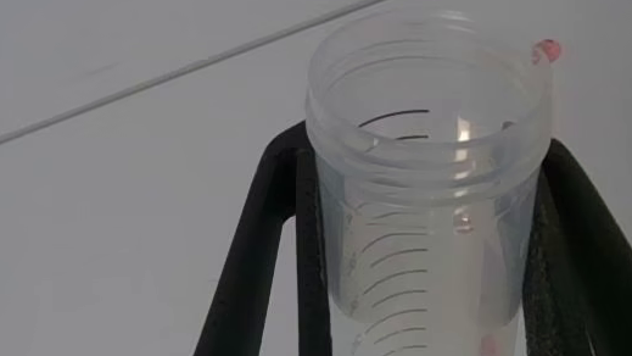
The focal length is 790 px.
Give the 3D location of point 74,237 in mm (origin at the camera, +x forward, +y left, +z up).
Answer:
(398, 120, -30)

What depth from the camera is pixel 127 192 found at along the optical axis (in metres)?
0.401

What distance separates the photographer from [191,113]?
0.409m

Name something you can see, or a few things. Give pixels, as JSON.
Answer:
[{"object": "clear graduated test tube", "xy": [424, 235]}]

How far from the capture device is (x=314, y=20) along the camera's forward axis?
0.415 m

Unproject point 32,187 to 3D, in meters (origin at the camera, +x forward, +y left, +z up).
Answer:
(0.410, 0.145, -0.005)

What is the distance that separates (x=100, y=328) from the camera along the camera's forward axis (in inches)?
14.99

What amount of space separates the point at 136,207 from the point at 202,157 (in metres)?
0.041

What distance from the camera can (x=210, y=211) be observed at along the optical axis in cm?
39.1

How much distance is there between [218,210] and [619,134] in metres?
0.197

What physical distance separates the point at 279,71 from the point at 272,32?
0.076ft

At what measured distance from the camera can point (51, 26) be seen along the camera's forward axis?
0.438m

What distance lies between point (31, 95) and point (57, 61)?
23mm

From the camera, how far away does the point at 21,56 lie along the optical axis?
43.5 centimetres

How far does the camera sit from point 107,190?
0.403m
